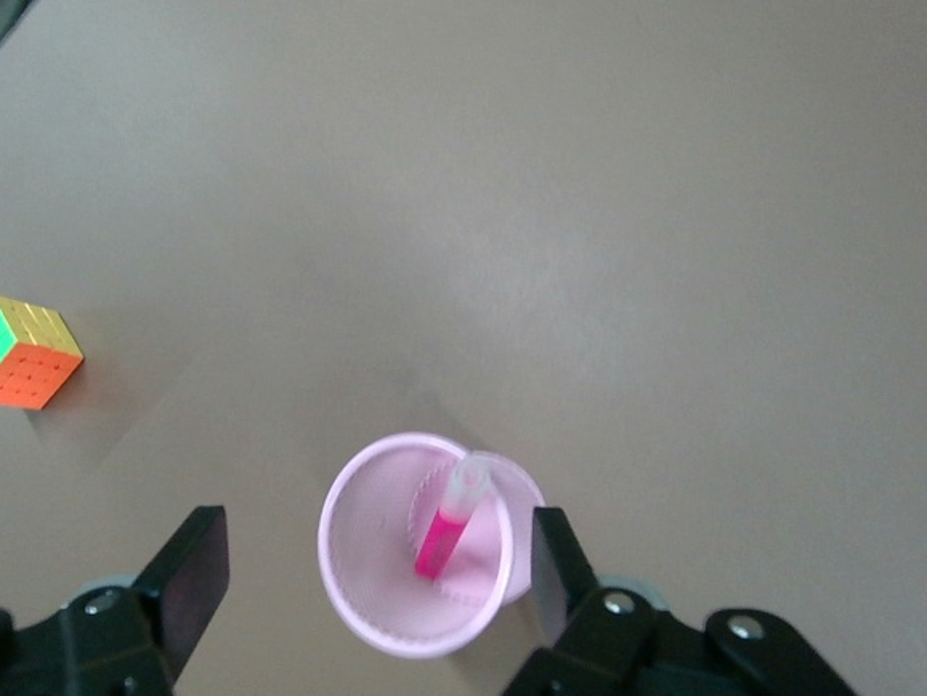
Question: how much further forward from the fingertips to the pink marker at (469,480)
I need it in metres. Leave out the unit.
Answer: 0.08

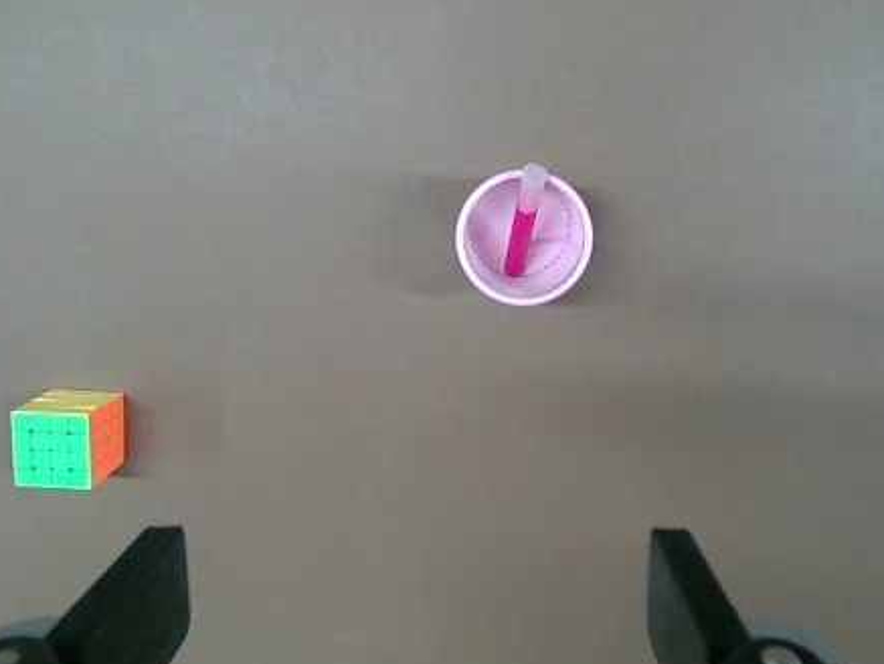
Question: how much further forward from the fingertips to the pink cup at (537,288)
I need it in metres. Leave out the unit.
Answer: 0.40

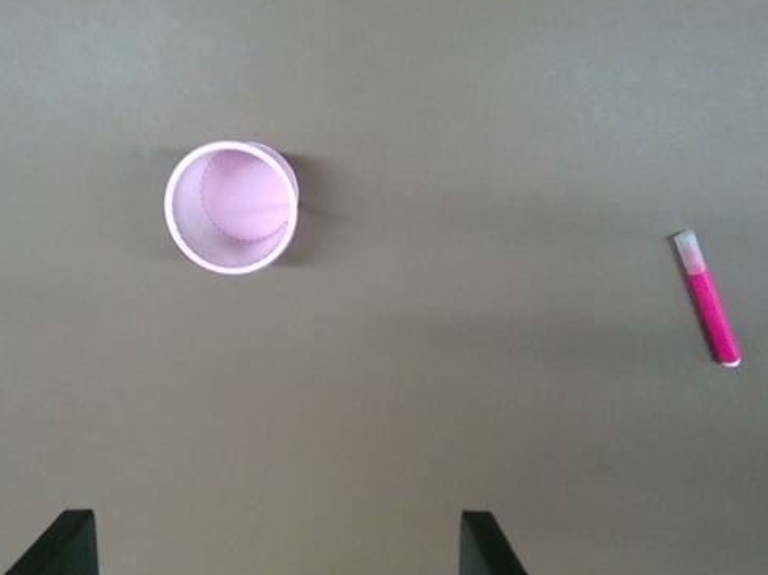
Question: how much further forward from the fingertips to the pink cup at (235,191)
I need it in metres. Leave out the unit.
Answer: 0.35

